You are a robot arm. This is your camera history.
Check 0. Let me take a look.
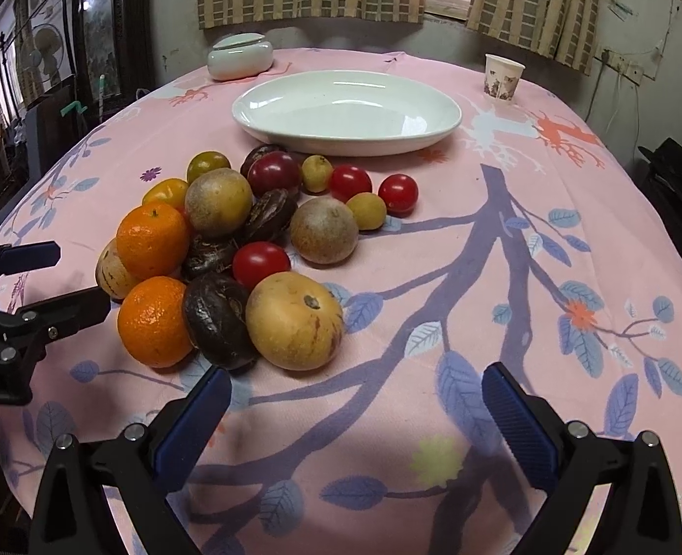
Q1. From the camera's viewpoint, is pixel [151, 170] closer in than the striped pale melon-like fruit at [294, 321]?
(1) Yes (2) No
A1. 2

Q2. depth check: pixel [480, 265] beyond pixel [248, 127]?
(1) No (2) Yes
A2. 1

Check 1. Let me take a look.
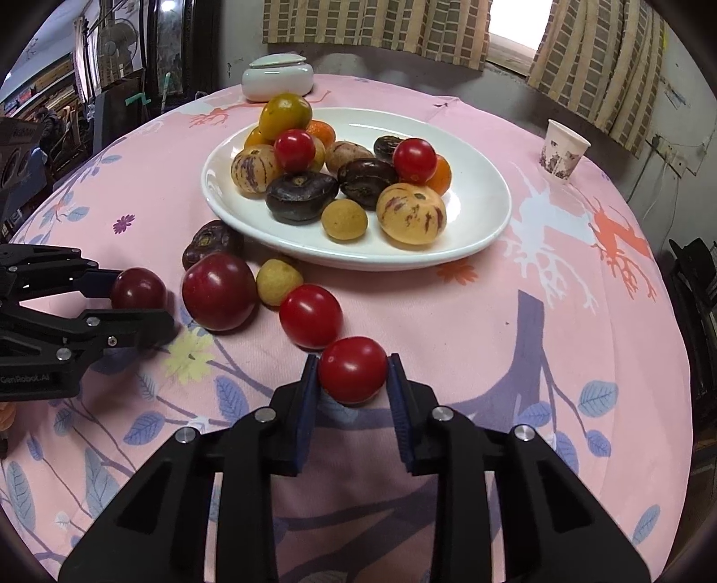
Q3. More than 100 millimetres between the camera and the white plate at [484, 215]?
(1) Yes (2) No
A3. 1

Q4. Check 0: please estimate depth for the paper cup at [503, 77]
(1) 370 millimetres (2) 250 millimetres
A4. 1

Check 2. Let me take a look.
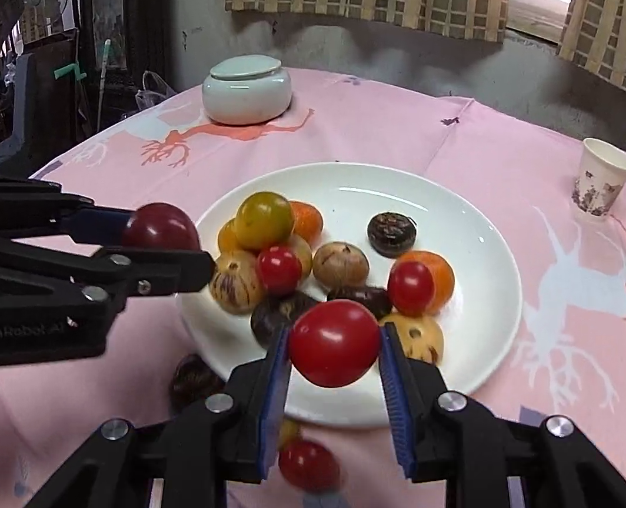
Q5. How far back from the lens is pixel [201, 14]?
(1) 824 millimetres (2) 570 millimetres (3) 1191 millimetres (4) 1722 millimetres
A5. 3

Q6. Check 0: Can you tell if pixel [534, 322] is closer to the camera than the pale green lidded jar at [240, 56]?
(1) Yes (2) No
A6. 1

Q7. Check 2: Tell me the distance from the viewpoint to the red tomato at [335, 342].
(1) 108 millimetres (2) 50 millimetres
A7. 1

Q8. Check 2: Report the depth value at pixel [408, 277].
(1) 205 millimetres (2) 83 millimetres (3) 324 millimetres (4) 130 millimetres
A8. 1

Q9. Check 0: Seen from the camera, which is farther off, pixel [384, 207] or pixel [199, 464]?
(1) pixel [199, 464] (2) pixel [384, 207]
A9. 2

